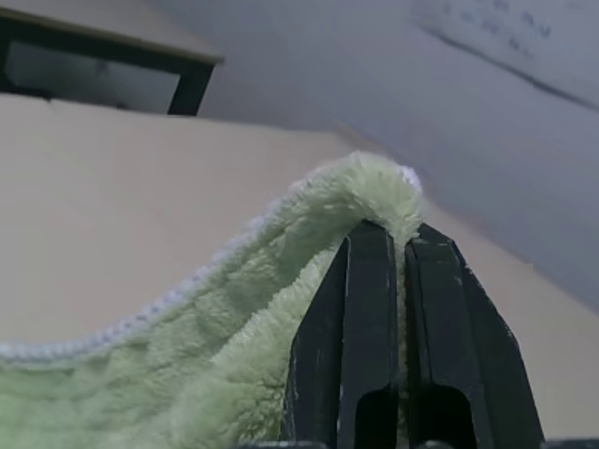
How far from the camera would you say pixel (500,357) is?
(a) 5.8 cm (b) 3.8 cm (c) 8.7 cm

c

Looking at this photo, what's the depth of pixel (330,390)?
(a) 3.2 cm (b) 1.9 cm (c) 5.2 cm (d) 8.6 cm

d

Could you estimate how far pixel (374,334) is from the camera?
(a) 16.2 cm (b) 9.1 cm (c) 5.1 cm

b

